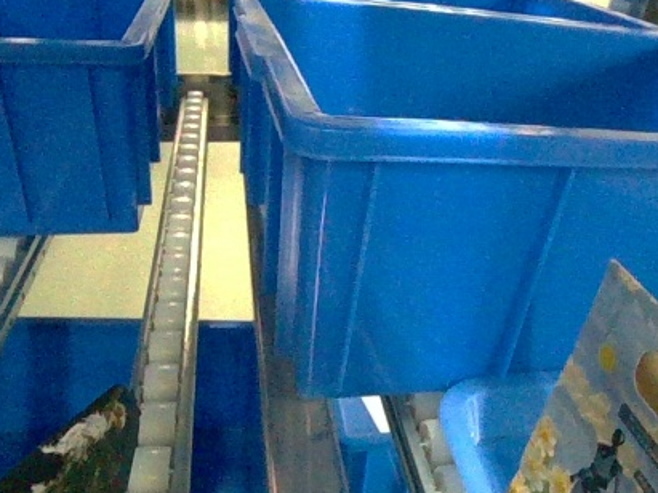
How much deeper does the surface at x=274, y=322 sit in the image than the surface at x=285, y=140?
The offset in depth of the surface at x=274, y=322 relative to the surface at x=285, y=140 is 12.9 cm.

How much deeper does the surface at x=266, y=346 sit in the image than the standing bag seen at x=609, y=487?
The offset in depth of the surface at x=266, y=346 relative to the standing bag seen at x=609, y=487 is 15.6 cm.

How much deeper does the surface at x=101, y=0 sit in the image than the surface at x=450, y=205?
The offset in depth of the surface at x=101, y=0 relative to the surface at x=450, y=205 is 54.6 cm.

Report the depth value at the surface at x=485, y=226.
In camera coordinates, the surface at x=485, y=226 has a depth of 31.8 cm.

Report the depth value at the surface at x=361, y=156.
The camera sees the surface at x=361, y=156 at a depth of 28.1 cm.

